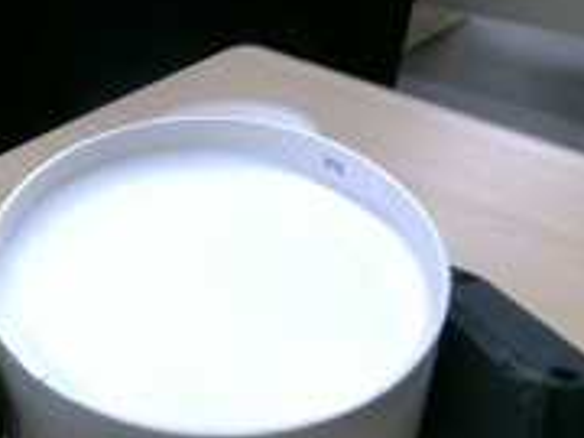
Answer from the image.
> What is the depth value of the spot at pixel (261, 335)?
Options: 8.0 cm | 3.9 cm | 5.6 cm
8.0 cm
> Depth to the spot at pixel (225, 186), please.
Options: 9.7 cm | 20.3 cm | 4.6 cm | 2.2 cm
9.7 cm
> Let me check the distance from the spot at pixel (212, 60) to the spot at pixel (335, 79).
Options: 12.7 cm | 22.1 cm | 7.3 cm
12.7 cm
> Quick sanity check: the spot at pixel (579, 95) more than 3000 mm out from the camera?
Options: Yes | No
No
